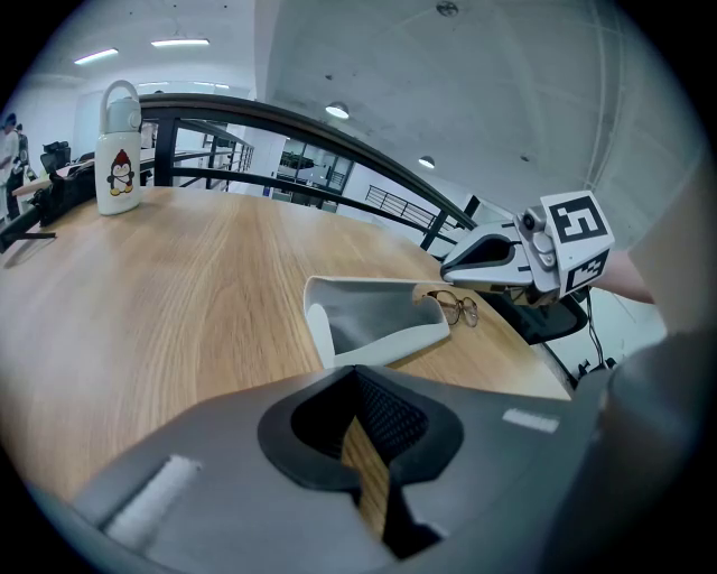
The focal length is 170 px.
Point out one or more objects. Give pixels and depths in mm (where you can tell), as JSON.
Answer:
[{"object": "thin-framed glasses", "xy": [454, 306]}, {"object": "dark railing", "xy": [337, 135], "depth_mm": 476}, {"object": "case", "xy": [370, 320], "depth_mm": 174}]

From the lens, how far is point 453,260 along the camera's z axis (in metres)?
0.19

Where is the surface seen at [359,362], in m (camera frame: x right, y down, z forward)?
(0.004, 0.065, 0.126)

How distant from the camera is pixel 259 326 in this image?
121 mm

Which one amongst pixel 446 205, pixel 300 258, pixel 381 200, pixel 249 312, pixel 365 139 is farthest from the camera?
pixel 381 200

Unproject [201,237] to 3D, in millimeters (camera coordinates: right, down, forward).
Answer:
(-200, -57, 174)

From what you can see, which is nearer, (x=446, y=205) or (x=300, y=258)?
(x=300, y=258)

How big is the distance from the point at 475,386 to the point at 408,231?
5332 millimetres

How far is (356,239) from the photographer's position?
378 millimetres

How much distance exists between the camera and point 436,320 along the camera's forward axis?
20.0 cm

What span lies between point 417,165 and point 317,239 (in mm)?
5906

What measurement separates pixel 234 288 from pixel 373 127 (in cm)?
629.3

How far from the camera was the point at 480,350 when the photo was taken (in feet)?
0.67

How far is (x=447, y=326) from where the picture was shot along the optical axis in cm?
19.5

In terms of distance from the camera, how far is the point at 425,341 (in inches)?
6.51

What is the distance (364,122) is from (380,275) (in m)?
6.16

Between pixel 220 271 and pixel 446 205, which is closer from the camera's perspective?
pixel 220 271

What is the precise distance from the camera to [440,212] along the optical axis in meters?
0.97
